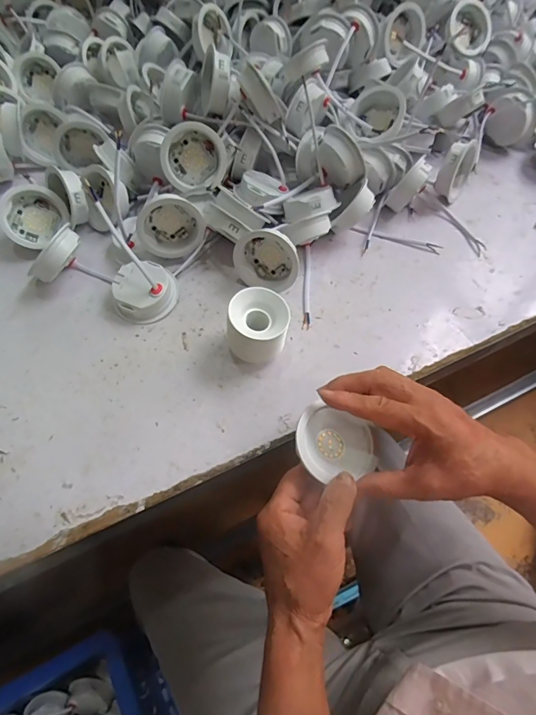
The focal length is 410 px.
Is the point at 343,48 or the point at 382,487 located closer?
the point at 382,487

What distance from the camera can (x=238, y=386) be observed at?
1.331 ft

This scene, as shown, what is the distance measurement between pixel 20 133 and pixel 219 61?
0.932 ft

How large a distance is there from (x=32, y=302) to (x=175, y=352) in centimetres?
17.5

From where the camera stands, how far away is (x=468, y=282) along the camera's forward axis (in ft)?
1.539

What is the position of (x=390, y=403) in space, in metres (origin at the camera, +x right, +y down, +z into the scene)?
(0.090, 0.034, 0.303)

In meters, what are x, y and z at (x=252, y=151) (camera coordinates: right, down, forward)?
(-0.019, -0.252, 0.504)

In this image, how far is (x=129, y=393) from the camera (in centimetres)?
40.1

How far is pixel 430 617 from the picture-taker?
42.4cm

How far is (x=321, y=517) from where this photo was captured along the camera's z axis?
0.290 meters

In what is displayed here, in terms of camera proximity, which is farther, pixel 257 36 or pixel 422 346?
pixel 257 36

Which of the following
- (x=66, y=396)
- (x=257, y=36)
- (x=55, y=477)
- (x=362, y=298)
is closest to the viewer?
(x=55, y=477)

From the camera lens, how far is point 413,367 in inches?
16.33

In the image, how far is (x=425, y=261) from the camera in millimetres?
487

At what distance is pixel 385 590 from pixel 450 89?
2.100 ft

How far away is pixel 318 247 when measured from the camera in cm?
49.4

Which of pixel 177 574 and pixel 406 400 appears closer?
pixel 406 400

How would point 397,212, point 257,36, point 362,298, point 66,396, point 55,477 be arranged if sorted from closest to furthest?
point 55,477 → point 66,396 → point 362,298 → point 397,212 → point 257,36

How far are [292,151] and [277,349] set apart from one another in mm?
271

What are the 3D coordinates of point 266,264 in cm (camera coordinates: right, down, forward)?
(-0.2, -10.4, 45.9)

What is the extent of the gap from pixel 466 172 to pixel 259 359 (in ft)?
1.244

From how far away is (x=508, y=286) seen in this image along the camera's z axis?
1.532 feet

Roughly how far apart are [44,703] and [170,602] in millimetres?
340
